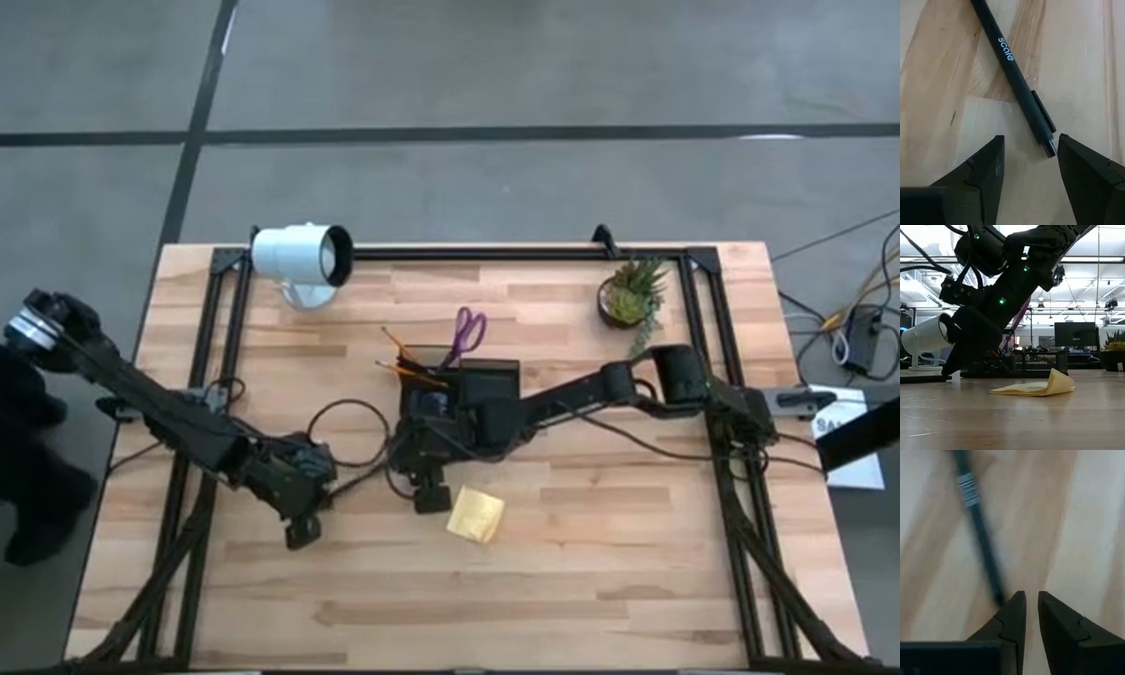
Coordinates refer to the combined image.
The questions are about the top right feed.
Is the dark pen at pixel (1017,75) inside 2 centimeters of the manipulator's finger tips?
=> No
